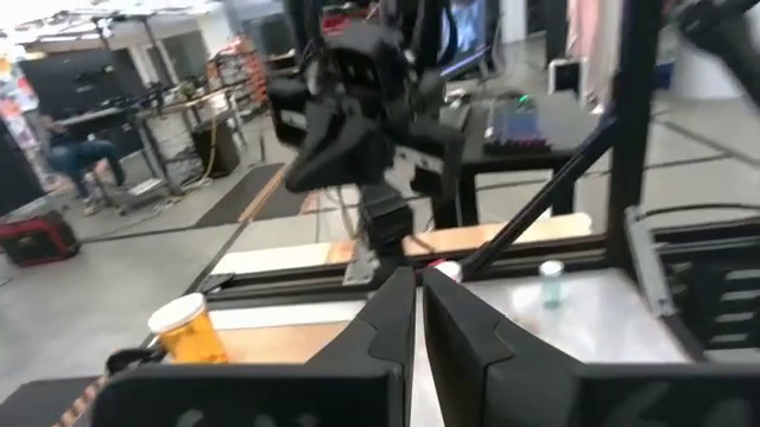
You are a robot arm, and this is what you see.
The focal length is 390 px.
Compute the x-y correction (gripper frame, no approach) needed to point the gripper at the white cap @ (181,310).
left by 186 millimeters, then down by 133 millimeters
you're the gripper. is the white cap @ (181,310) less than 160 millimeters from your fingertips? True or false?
false
